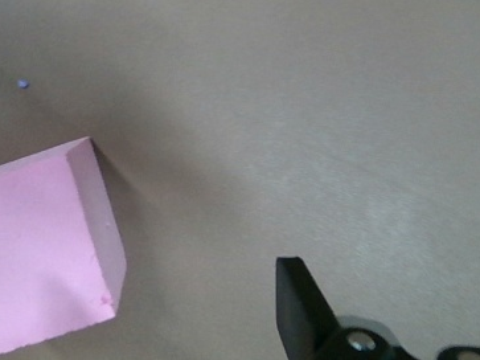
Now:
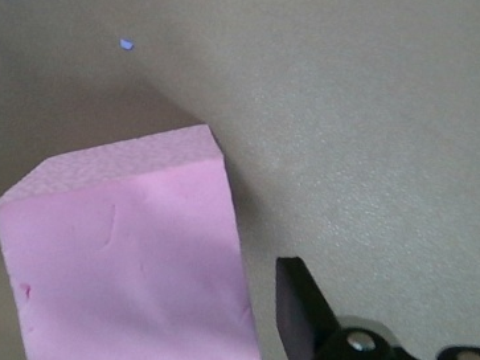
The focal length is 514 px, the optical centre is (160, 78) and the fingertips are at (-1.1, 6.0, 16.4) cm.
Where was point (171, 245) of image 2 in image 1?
[37, 218]
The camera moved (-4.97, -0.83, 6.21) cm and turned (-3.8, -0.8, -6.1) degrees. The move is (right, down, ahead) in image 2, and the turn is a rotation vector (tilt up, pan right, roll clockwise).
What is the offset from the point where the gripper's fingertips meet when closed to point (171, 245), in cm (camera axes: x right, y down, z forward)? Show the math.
Same point in image 1: (37, 218)
Lens distortion: small
Without the rotation = (37, 218) rotated by (3.8, 0.8, 6.1) degrees = (34, 168)
Disparity in x = 34 − 171 = -137 px
Pixels from centre = 34 − 160 = -126 px
Depth = (focal length × move right − pixels from centre × move ahead) / disparity = (514 × (-4.97) − (-126) × 6.21) / (-137) = (-2554.58 − (-782.46)) / (-137) = -1772.12 / (-137) = 12.9 cm
Right of the camera = (x − centre x) × depth / focal length = (171 − 160) × 12.9 / 514 = 0.3 cm
Down from the camera = (y − centre y) × depth / focal length = (245 − 78) × 12.9 / 514 = 4.2 cm
From the fingertips = (right, down, depth) − fingertips = (0.3, 4.2, 12.9) − (-1.1, 6.0, 16.4) = (1.4, -1.8, -3.5) cm
Between the fingers? no
